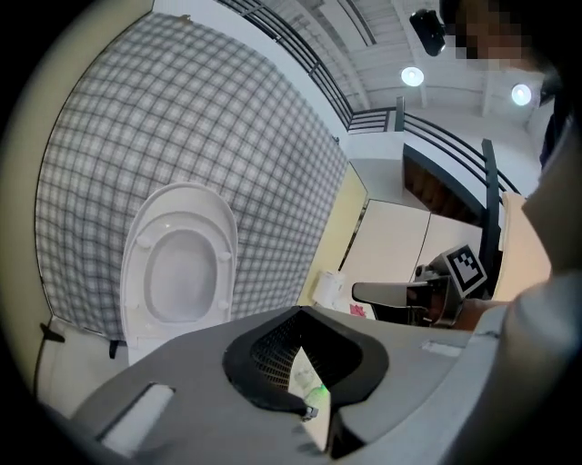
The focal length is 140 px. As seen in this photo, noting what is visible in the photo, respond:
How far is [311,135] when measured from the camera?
0.837 metres

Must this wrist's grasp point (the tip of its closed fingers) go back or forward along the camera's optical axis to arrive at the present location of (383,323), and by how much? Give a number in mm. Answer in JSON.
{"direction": "back", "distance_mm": 47}

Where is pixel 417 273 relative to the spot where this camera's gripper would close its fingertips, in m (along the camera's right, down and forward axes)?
(0.198, 0.012, 0.066)

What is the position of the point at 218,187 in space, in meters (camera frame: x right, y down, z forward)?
(-0.338, -0.213, 0.565)

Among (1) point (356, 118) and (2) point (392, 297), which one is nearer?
(2) point (392, 297)

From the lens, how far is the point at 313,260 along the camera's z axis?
1290 mm

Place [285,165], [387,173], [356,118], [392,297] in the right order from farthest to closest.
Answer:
[356,118] → [387,173] → [285,165] → [392,297]

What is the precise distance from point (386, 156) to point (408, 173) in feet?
2.269

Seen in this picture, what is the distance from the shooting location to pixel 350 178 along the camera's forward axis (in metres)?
1.340

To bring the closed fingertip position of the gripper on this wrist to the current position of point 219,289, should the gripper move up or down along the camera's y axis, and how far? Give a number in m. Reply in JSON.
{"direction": "down", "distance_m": 0.138}

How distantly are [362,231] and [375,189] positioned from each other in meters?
1.498

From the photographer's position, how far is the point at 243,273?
79.7 cm

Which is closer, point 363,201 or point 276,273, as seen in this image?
point 276,273

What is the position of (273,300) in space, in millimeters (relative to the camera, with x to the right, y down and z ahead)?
(-162, 546, 1063)

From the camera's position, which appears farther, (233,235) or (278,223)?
(278,223)

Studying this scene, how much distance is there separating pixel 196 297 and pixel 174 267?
5.59 inches

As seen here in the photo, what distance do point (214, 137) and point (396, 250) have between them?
6.559 ft

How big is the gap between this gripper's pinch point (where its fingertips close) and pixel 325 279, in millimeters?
1278

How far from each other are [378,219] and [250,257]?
1720 mm

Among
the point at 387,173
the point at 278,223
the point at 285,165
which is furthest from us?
the point at 387,173

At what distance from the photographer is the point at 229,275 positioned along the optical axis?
453 mm

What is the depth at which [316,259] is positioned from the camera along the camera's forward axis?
1323mm

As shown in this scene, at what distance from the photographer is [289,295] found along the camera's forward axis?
47.32 inches

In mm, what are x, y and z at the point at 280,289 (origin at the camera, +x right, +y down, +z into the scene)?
(-102, 455, 1082)

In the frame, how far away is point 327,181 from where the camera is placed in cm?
110.0

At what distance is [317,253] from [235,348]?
1296 mm

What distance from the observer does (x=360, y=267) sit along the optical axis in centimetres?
171.7
